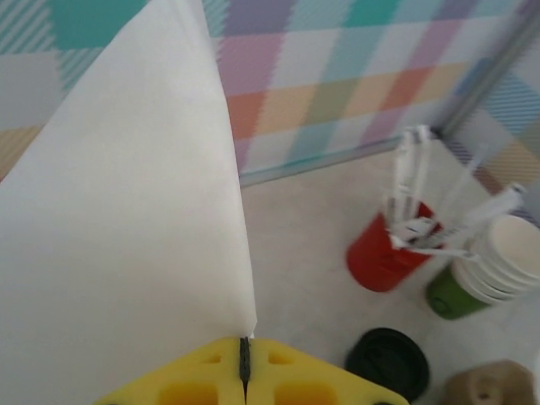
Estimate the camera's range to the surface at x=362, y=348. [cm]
48.5 centimetres

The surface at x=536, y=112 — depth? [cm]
78.8 centimetres

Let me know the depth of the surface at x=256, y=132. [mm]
620 millimetres

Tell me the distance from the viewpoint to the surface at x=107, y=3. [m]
0.358 metres

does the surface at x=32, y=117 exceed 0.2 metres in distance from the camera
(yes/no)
yes

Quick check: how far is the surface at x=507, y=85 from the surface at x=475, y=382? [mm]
607 millimetres

